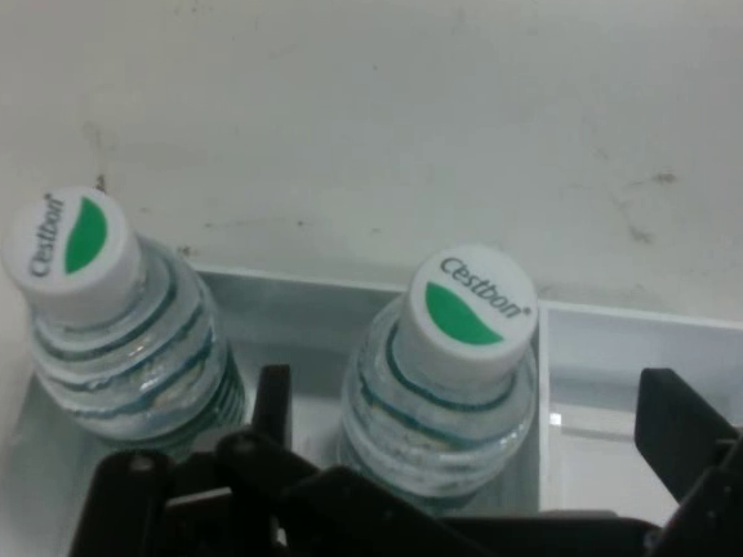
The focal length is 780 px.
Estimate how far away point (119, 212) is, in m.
0.200
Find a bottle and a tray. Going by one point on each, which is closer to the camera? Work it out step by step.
Bottle: pixel (439, 387), depth ≈ 20.9 cm
Tray: pixel (577, 462), depth ≈ 35.6 cm
Comparison: 20.9 < 35.6
Answer: bottle
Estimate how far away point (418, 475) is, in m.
0.237
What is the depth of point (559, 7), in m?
0.486
